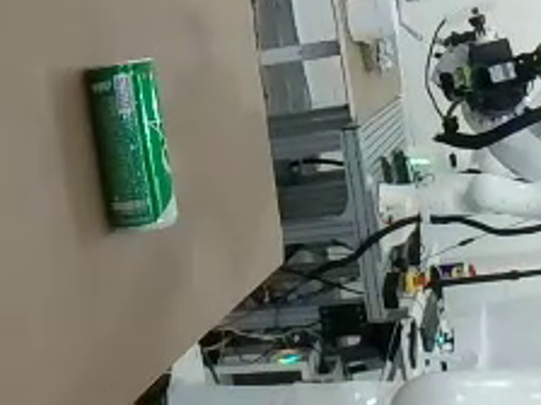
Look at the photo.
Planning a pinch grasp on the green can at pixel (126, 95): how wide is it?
about 5.3 cm
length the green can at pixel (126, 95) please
about 12.8 cm
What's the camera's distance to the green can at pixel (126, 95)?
about 66.0 cm
